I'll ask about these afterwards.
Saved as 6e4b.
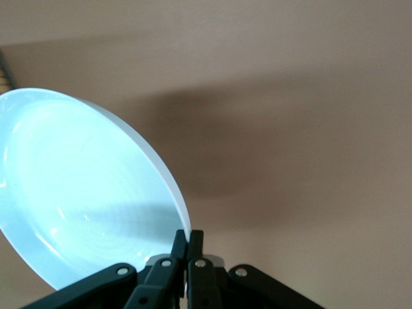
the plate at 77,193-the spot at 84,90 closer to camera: The plate at 77,193
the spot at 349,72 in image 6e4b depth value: 37.5cm
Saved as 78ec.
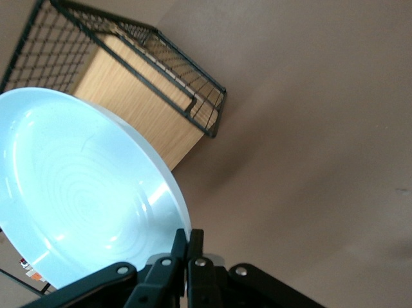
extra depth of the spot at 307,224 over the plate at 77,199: 31.9cm
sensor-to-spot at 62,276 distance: 20.5cm
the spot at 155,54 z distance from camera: 37.8cm
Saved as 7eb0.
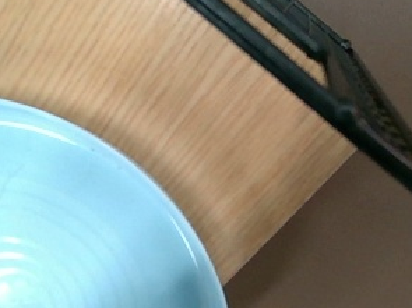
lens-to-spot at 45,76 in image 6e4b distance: 41.2cm
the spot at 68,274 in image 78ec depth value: 20.7cm
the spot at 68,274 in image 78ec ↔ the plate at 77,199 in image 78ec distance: 6.9cm
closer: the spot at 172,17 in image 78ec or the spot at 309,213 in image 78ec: The spot at 172,17 in image 78ec
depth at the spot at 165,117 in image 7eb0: 19.5cm
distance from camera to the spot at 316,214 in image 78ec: 50.2cm
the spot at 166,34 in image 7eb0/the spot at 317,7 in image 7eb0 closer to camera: The spot at 166,34 in image 7eb0
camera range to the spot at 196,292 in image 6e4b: 9.2cm
